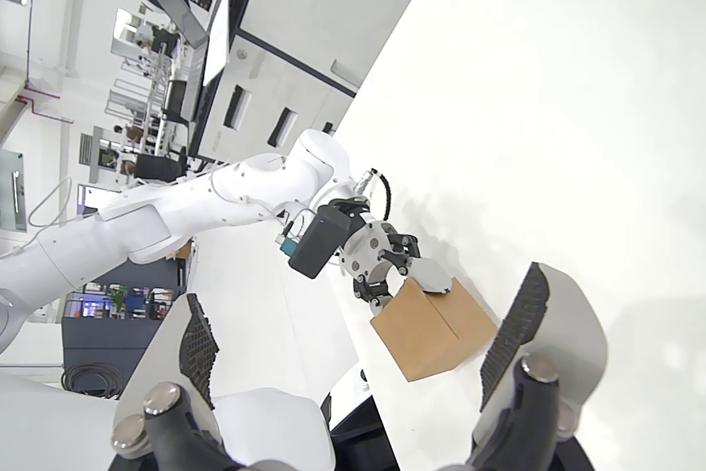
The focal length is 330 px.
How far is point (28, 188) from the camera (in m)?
4.748
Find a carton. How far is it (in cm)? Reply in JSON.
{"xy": [434, 336], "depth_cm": 31.9}
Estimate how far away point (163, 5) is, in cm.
80.4
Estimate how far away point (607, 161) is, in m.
0.303
